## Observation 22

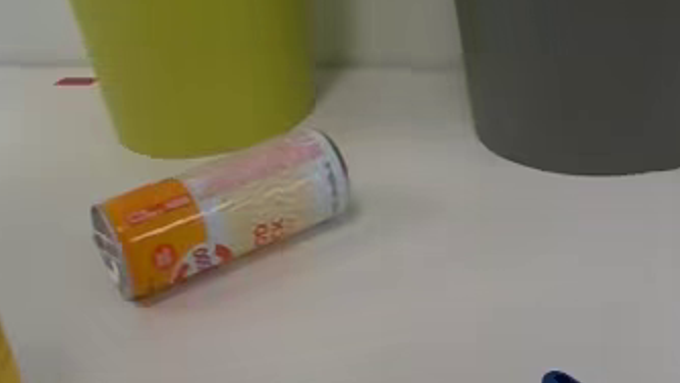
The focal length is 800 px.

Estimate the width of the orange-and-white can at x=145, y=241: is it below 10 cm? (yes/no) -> Yes
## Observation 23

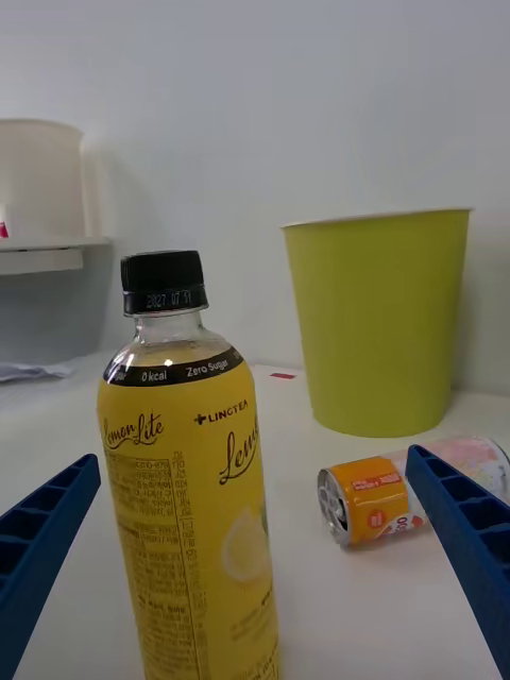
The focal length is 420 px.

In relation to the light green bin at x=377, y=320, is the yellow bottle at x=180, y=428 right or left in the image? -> Left
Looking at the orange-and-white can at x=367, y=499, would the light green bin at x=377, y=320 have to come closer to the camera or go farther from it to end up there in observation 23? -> Closer
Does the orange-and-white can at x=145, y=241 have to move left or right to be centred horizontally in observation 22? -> Right
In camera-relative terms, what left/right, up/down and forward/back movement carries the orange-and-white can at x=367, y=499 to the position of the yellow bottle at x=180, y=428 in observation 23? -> Left 9.9 cm, up 7.3 cm, back 12.6 cm
